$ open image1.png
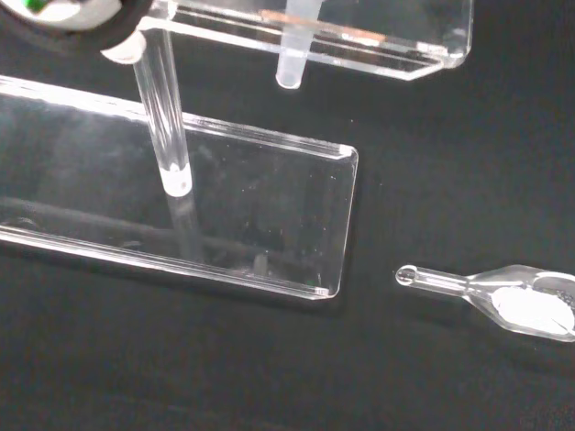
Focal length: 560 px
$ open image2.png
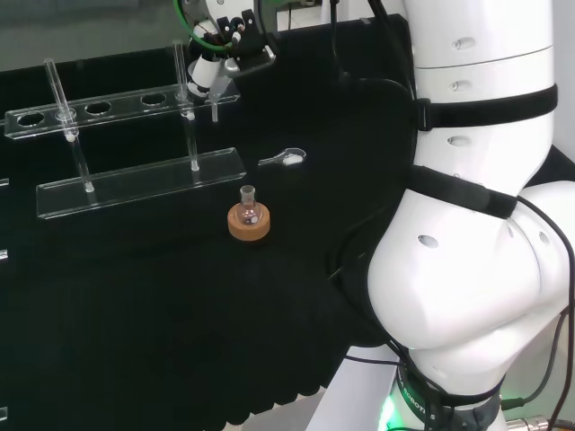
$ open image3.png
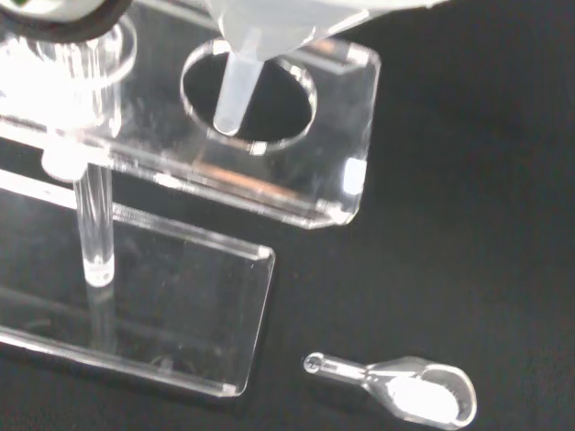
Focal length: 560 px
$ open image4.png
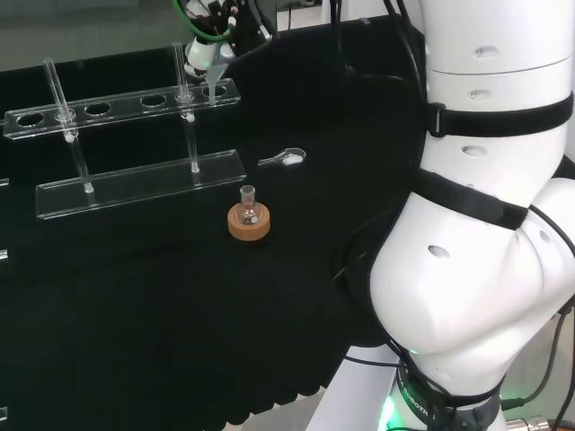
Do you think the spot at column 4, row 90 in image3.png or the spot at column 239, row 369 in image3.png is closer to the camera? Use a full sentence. Of the spot at column 4, row 90 in image3.png and the spot at column 239, row 369 in image3.png, the one in front from the camera's view is the spot at column 4, row 90 in image3.png.
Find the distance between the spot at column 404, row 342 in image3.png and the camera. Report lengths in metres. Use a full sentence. The spot at column 404, row 342 in image3.png sits 0.362 meters from the camera.
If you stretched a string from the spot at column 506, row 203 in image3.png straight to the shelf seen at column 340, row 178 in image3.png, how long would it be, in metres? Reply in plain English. Straight-line distance, the spot at column 506, row 203 in image3.png to the shelf seen at column 340, row 178 in image3.png: 0.307 meters.
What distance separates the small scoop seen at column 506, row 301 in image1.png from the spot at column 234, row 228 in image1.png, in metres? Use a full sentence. Measured in 3D, the distance from the small scoop seen at column 506, row 301 in image1.png to the spot at column 234, row 228 in image1.png is 0.153 meters.
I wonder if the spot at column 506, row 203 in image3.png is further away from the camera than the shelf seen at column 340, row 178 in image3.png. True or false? true
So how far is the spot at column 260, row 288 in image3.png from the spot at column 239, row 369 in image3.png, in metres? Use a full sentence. The direct distance between the spot at column 260, row 288 in image3.png and the spot at column 239, row 369 in image3.png works out to 0.053 meters.
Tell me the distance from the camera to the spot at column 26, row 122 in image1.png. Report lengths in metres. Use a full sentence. The estimated depth of the spot at column 26, row 122 in image1.png from the camera is 0.327 meters.
